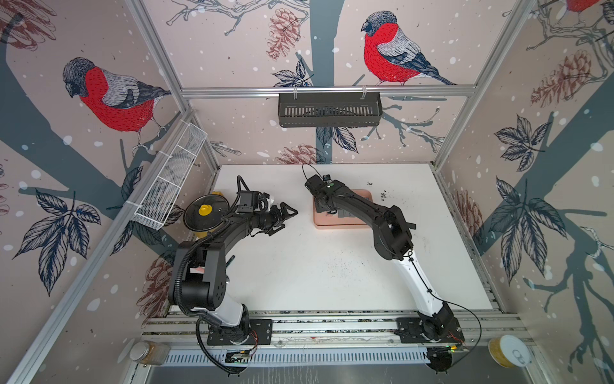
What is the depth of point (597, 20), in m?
0.519
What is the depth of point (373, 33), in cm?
81.7
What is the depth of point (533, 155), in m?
0.676
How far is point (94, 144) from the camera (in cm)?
61.1
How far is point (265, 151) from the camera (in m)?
1.217
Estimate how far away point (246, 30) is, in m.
0.804
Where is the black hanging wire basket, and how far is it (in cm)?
(304, 111), 107.6 cm
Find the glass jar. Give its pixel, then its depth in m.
(152, 352), 0.654 m
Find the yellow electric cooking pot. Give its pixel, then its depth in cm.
(203, 213), 88.4 cm
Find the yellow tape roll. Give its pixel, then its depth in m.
(507, 351), 0.670 m
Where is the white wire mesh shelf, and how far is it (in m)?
(155, 208), 0.801 m
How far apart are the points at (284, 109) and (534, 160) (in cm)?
84.5
